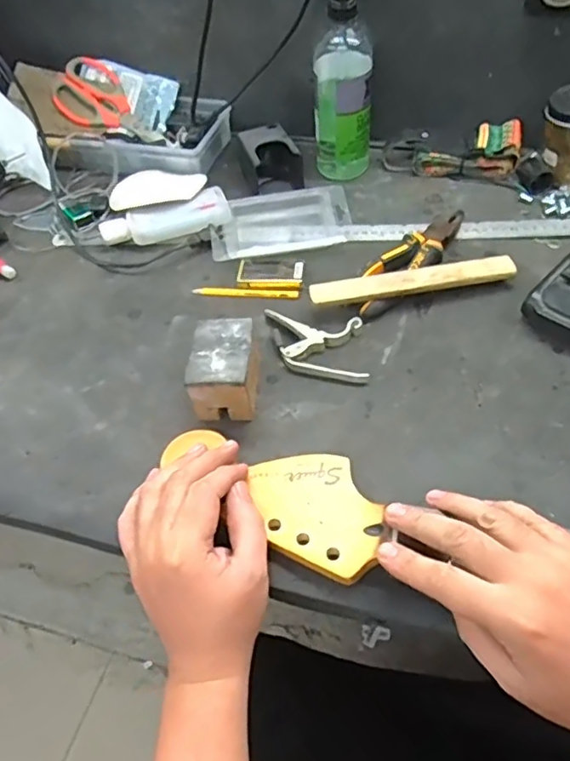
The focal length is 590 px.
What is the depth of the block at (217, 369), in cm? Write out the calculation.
Opposite edges: (216, 318), (216, 421)
Actual size parallel to the image plane ≈ 8.9 cm
Size in the image = 421 - 318 = 103 px
Depth = focal length · actual size / size in the image = 590 · 8.9 / 103 = 51.0 cm
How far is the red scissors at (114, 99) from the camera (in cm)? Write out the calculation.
Opposite edges: (82, 56), (145, 141)
Actual size parallel to the image plane ≈ 14.1 cm
Size in the image = √((145 - 82)² + (141 - 56)²) = 106 px
Depth = focal length · actual size / size in the image = 590 · 14.1 / 106 = 78.5 cm
